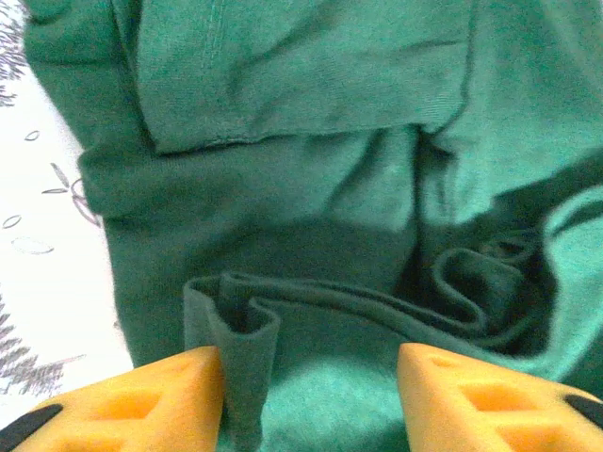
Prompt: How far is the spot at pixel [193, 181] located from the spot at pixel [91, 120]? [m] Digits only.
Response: 0.030

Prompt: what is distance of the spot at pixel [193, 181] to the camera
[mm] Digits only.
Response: 103

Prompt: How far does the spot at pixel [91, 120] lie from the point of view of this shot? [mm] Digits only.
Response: 96

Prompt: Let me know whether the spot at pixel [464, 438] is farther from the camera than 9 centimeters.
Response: No

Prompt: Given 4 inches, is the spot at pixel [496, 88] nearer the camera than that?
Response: No

